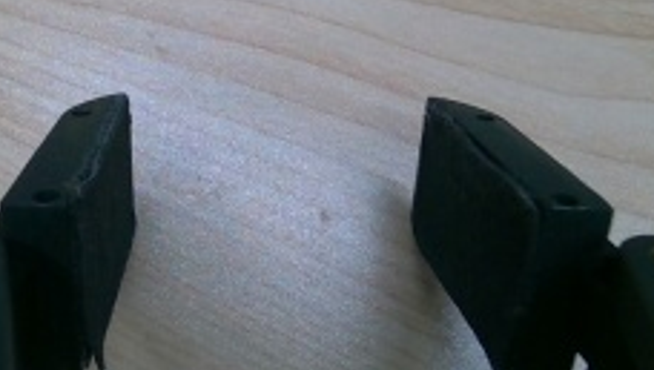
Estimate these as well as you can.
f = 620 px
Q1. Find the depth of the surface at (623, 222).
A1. around 12.1 cm

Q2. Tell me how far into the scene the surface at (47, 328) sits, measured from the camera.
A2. around 6.9 cm

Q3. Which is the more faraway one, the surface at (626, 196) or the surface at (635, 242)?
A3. the surface at (626, 196)

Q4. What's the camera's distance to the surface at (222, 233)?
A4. around 10.8 cm

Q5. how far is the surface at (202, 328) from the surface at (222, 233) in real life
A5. around 1.6 cm

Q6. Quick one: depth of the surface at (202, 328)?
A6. around 10.1 cm

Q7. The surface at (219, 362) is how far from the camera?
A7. around 10.0 cm

